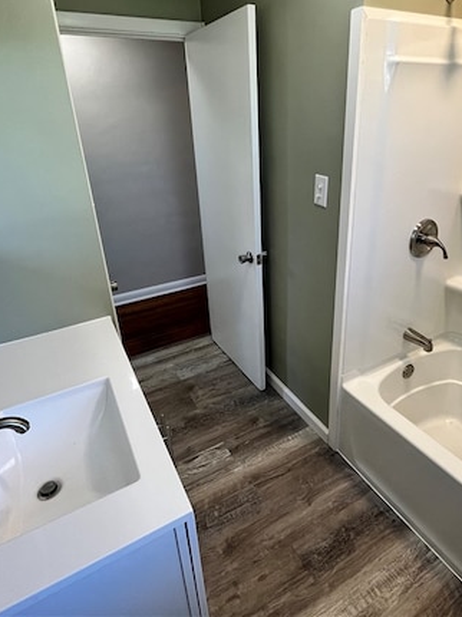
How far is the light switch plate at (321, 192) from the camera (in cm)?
145.8
